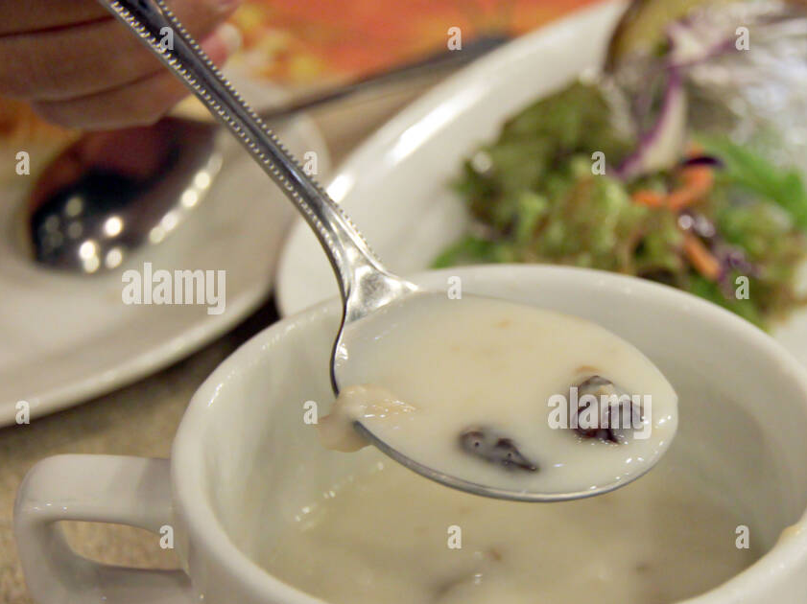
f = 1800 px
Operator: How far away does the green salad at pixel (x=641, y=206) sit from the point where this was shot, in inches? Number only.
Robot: 19.0
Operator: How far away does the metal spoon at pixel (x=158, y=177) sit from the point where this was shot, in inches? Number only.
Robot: 18.5
